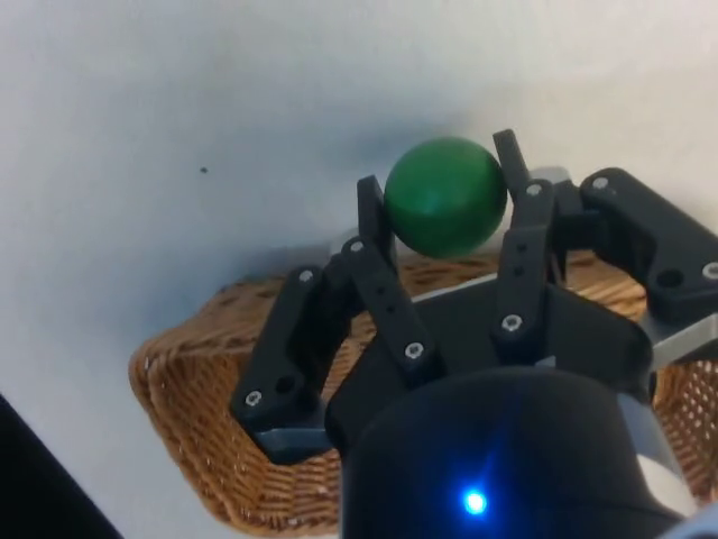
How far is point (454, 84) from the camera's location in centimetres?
26.9

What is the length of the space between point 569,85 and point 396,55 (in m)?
0.070

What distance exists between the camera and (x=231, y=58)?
260 millimetres

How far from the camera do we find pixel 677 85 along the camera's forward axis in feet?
0.885

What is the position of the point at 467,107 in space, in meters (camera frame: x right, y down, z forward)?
(0.043, -0.070, 0.276)

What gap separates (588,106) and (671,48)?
3.5 cm

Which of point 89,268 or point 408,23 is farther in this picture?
point 89,268

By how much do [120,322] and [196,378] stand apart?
0.198ft

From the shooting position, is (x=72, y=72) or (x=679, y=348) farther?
(x=72, y=72)

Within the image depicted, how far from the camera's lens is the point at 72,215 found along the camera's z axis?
0.316 meters

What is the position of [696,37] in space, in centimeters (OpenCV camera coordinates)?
(12.4, -9.1, 25.5)

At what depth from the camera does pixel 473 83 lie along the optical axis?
268 millimetres

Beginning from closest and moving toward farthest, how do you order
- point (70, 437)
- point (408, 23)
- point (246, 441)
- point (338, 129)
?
point (408, 23) → point (338, 129) → point (246, 441) → point (70, 437)

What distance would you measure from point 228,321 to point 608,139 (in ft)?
0.585

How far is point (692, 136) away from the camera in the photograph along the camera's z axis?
11.32 inches

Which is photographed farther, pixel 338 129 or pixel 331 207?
pixel 331 207

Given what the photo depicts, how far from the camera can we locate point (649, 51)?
0.849 ft

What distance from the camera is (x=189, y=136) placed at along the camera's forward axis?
11.22 inches

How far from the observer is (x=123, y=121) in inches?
11.01

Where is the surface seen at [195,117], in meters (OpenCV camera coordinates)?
(-0.067, -0.067, 0.278)

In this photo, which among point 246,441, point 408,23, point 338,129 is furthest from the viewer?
point 246,441

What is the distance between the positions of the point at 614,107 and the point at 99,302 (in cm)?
26.6

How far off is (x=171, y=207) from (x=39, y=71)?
3.03 inches
